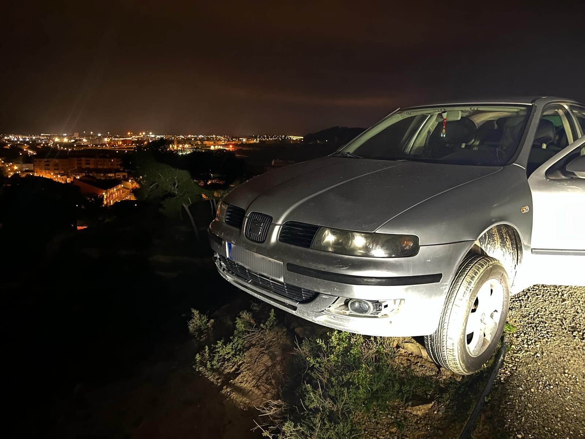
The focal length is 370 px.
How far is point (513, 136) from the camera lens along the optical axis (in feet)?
9.81

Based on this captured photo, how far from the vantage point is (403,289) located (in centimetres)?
204

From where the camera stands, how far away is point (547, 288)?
149 inches

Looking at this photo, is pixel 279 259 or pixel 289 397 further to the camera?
pixel 289 397

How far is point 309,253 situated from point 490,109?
7.79ft

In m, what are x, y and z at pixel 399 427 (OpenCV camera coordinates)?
(0.65, 1.26, 2.24)

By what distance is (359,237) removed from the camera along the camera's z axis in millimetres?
2105

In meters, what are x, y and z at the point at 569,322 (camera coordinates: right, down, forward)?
(2.34, 0.87, 3.11)

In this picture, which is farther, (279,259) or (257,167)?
(257,167)

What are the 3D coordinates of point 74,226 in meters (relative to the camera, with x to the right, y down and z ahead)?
(-21.42, 0.74, 36.28)

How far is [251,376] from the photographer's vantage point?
3.23 m

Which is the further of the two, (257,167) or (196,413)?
(257,167)

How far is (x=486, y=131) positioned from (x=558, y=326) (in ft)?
5.81

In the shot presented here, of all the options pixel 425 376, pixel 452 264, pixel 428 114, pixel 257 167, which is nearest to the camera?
pixel 452 264

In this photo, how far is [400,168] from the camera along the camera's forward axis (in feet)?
9.44

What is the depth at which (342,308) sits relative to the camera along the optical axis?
2.23m

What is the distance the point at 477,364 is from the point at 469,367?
123 mm

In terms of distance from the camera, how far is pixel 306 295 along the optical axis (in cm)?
236

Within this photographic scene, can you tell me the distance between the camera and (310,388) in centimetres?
250

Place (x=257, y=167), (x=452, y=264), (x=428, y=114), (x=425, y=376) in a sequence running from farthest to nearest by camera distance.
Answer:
1. (x=257, y=167)
2. (x=428, y=114)
3. (x=425, y=376)
4. (x=452, y=264)

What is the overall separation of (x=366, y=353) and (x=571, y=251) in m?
1.71

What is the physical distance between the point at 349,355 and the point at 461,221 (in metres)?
1.33

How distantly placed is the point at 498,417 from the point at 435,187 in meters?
1.41
